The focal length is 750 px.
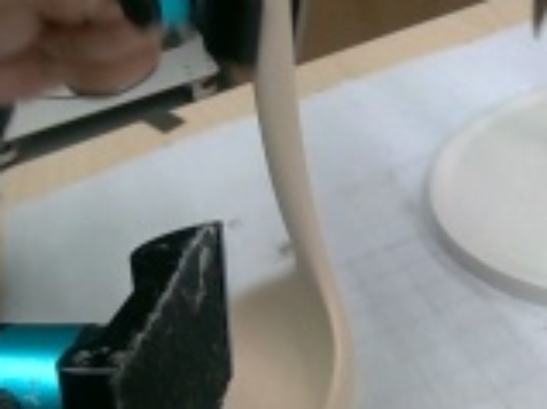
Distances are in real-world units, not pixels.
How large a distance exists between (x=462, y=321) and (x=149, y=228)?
222 millimetres

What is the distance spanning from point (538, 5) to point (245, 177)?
0.226 metres

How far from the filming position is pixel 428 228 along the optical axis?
413 mm

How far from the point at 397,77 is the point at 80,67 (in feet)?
1.061

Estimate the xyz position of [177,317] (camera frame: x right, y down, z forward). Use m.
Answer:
(-0.010, 0.012, 0.082)

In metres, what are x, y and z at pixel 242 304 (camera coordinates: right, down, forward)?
(-0.010, 0.037, 0.275)

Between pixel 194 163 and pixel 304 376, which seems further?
pixel 194 163

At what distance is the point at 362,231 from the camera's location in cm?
42.6

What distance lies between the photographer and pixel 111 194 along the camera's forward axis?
21.14 inches

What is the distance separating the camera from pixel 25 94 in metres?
0.322

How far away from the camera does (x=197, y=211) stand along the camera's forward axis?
49.1 cm

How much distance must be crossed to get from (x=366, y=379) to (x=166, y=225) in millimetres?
198

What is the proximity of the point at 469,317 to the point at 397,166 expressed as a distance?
147mm

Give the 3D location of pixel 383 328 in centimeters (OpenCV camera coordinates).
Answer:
(5.4, 6.1, 35.9)

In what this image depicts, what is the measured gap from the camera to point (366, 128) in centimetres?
52.0

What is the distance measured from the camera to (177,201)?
508mm

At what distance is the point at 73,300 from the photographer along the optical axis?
17.65 inches

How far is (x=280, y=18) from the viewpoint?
0.201m

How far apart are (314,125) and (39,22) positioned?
0.945 feet
